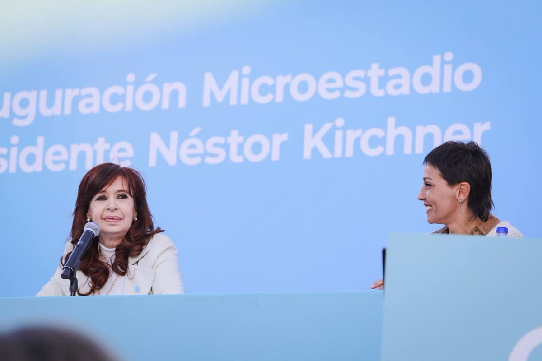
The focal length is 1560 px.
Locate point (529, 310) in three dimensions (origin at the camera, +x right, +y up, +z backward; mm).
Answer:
(467, -234, -2824)

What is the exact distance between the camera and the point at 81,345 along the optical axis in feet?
6.68

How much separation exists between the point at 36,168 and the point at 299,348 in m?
5.26

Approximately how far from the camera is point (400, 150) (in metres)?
7.33

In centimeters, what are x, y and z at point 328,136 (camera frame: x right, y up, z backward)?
(28, 21, -763)

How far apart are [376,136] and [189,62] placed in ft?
4.70

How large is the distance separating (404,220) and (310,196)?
0.61m

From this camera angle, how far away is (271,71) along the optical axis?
8.00m

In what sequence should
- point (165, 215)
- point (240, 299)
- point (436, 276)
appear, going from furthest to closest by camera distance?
point (165, 215)
point (240, 299)
point (436, 276)

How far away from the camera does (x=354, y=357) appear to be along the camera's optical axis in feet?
12.0

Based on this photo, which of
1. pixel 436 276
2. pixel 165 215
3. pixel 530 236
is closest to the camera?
pixel 436 276

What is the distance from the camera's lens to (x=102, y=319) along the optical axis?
386 cm

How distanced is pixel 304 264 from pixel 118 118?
1.60 meters

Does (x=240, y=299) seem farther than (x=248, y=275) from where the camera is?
No

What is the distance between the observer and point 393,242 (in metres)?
2.84

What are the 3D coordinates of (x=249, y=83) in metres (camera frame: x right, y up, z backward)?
(-0.11, 0.50, -8.09)

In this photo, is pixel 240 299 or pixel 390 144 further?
pixel 390 144

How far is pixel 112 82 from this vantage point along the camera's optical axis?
8.66 metres

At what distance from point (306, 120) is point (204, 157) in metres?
0.67

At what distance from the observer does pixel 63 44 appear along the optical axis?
910 centimetres

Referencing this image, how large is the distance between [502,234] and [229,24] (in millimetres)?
3267

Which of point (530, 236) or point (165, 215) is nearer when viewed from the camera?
point (530, 236)

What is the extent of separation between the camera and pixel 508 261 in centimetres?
284
